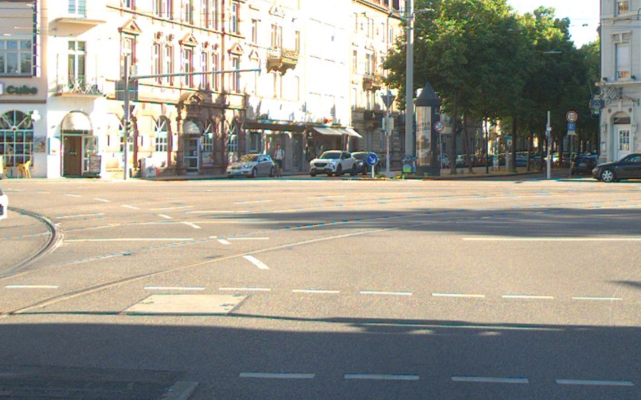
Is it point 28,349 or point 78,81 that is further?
point 78,81

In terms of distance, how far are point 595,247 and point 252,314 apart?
7604 millimetres

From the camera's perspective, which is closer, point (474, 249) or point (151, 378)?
point (151, 378)

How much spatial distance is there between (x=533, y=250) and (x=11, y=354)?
30.3 ft

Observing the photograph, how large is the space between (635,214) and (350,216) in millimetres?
5943

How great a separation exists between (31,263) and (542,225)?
9.38 meters

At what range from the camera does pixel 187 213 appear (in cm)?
2294

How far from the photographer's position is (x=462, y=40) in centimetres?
6726

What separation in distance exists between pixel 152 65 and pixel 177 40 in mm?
3817

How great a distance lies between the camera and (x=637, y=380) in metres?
6.98

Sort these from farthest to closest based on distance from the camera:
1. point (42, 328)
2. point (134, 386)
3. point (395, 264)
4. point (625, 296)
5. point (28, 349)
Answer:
1. point (395, 264)
2. point (625, 296)
3. point (42, 328)
4. point (28, 349)
5. point (134, 386)

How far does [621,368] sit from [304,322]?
274 centimetres

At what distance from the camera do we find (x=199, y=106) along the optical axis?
2758 inches

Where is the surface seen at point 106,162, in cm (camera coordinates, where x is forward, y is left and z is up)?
(6013, 1151, 195)

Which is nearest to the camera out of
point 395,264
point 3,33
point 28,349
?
point 28,349

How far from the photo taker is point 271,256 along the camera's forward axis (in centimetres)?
1389

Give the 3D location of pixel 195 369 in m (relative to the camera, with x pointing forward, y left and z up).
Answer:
(7.33, 0.81, -1.06)

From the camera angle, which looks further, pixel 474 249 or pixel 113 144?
pixel 113 144

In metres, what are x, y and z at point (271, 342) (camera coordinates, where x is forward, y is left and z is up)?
(8.16, 0.36, -1.00)

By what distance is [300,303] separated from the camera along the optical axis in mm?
10041

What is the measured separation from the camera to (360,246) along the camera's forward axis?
15.4m

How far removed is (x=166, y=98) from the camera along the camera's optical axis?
66862 millimetres

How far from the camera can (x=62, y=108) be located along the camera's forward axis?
2308 inches
